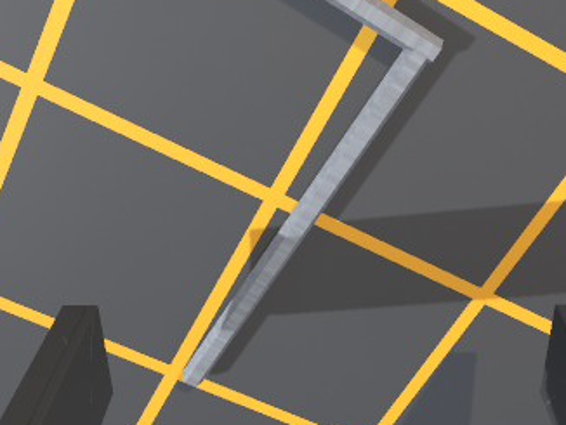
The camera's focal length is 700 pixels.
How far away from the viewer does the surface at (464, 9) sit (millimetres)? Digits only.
109
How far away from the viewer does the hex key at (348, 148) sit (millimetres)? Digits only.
117
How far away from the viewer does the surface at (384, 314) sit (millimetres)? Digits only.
138
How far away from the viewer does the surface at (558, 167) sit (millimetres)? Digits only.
121
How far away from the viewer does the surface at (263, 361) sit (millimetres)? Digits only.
144
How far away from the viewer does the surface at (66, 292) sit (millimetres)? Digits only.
138
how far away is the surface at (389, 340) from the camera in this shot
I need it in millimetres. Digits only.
141
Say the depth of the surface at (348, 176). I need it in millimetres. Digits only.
124
